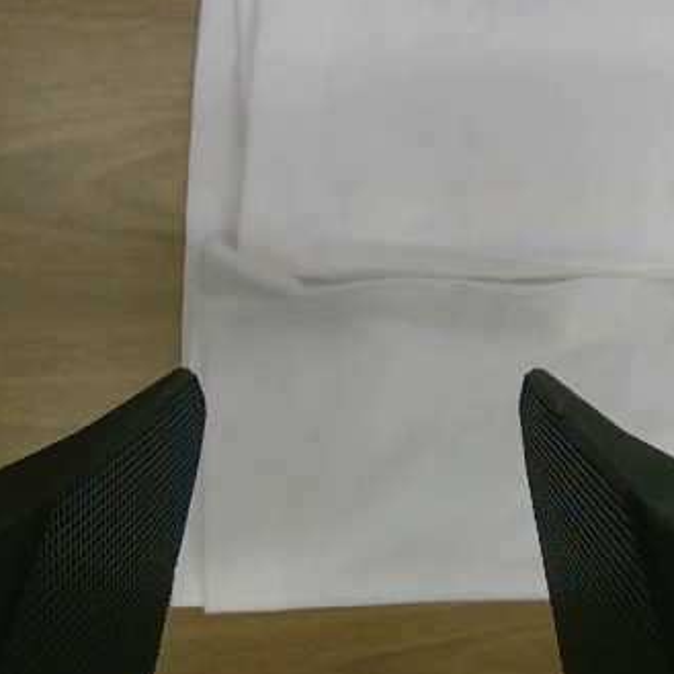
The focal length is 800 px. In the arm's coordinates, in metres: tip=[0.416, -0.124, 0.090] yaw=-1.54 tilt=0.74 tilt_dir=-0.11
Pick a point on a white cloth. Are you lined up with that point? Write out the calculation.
White cloth: pixel (564, 31)
Spot straight below the gripper: (334, 318)
Offset right in the image: about 0.062 m
Offset up in the image: about 0.077 m
Image right, in the arm's axes = (cos(yaw), sin(yaw)) = (cos(-1.54), sin(-1.54)) = (0.031, -1.000)
Image up, in the arm's axes = (-sin(yaw), cos(yaw)) = (1.000, 0.031)
Move = offset right * image right + offset up * image up = 0.062 * (0.031, -1.000) + 0.077 * (1.000, 0.031) = (0.079, -0.060) m
New position = tip + move = (0.416, -0.124) + (0.079, -0.060) = (0.495, -0.184) m
Length of the move = sqrt(0.079^2 + (-0.060)^2) = 0.099 m
Lined up (within 0.02 m)? 0.099 >= 0.02, so no
